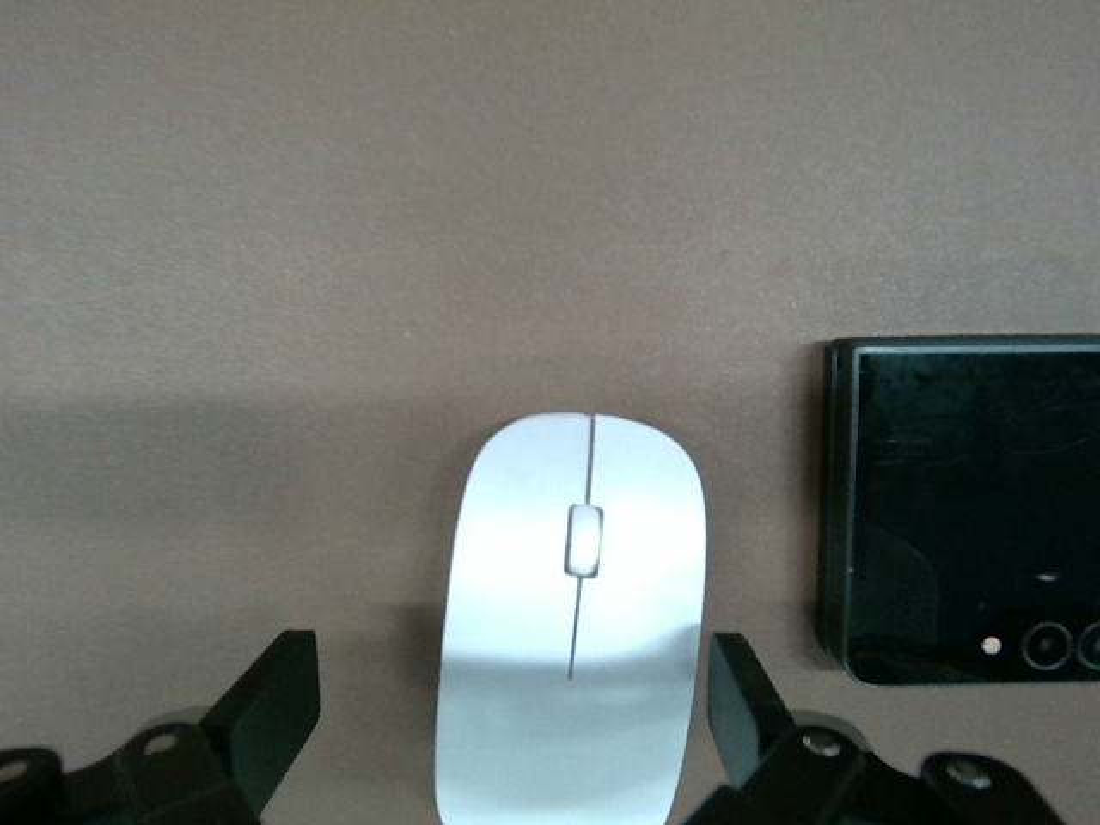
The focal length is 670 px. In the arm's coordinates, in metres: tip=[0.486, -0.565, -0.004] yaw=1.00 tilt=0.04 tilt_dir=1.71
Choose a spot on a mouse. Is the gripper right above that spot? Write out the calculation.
Mouse: at (571, 641)
Going straight down, the gripper lands at: (513, 671)
Gap right in the picture ≈ 0.014 m
Gap up in the picture ≈ 0.016 m
Picture right, in the arm's axes = (cos(yaw), sin(yaw)) = (cos(1.00), sin(1.00)) = (0.540, 0.841)
Picture up, in the arm's axes = (-sin(yaw), cos(yaw)) = (-0.841, 0.540)
Move = gap right × picture right + gap up × picture up = 0.014 × (0.540, 0.841) + 0.016 × (-0.841, 0.540) = (-0.006, 0.020) m
Target = tip + move = (0.486, -0.565) + (-0.006, 0.020) = (0.480, -0.545) m
Length of the move = √((-0.006)² + 0.020²) = 0.021 m
Lined up (within 0.02 m)? 0.021 ≥ 0.02, so no
